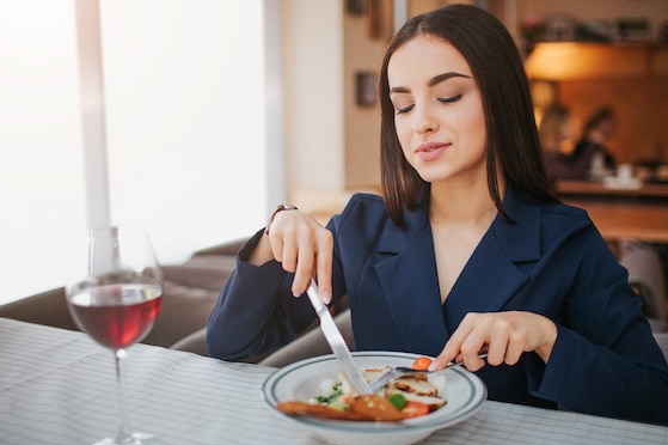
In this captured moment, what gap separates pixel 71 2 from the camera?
2.90m

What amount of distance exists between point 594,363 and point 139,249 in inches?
25.8

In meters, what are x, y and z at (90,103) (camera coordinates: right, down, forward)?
(-1.08, -0.53, 2.98)

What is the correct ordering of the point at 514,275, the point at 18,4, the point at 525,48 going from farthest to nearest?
the point at 525,48, the point at 18,4, the point at 514,275

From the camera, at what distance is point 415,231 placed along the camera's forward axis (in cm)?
128

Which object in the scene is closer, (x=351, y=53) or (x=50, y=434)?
(x=50, y=434)

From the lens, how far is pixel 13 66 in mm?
2673

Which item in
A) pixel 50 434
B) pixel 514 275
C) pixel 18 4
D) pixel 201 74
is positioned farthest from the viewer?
pixel 201 74

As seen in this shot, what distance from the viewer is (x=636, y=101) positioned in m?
7.73

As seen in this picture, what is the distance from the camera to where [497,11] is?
7977 millimetres

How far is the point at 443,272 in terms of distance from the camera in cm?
126

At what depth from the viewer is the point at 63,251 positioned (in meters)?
2.90

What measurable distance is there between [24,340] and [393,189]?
734 millimetres

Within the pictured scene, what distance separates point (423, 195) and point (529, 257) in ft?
0.84

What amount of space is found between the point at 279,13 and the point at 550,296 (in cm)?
359

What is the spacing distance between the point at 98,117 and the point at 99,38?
350 millimetres

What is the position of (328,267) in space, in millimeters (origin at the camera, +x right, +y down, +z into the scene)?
(-9, 68, 1012)

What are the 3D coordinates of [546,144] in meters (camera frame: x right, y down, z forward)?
(2.28, -0.84, 7.15)

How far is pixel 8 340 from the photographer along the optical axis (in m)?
1.17

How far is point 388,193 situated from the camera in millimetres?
1356

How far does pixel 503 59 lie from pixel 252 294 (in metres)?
0.61

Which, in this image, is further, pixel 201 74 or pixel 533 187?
pixel 201 74

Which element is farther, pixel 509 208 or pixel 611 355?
pixel 509 208
